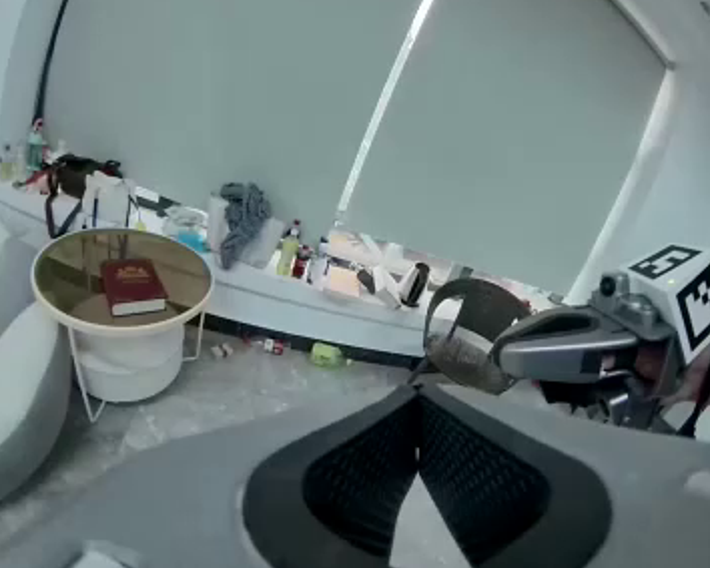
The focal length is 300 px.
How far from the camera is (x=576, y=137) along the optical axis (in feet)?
4.520

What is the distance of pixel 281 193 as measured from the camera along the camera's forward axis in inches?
56.99

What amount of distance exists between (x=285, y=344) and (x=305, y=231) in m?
0.585

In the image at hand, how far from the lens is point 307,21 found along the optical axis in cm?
106.8

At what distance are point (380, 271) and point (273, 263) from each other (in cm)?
54.2

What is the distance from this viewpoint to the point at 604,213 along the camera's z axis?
1.654m

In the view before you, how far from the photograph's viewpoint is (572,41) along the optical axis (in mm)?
1089

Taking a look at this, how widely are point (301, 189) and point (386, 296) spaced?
0.672 meters

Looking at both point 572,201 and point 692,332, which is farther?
point 572,201

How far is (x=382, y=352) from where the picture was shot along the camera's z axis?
66.91 inches

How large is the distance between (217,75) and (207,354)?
1.259 meters

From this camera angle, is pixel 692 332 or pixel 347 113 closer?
pixel 692 332

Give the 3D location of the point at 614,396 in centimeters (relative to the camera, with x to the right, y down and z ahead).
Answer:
(19.9, 9.9, 18.3)

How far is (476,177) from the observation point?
1475 millimetres

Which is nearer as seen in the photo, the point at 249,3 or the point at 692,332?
the point at 692,332

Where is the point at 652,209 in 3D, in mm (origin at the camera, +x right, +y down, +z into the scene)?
(2037, -457, 1420)

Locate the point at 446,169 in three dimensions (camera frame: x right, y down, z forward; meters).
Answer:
(0.462, -0.595, 1.445)

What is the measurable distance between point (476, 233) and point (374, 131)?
826 millimetres

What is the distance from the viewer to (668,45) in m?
0.971

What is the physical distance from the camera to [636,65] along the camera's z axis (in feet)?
3.693

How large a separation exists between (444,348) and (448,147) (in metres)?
1.033
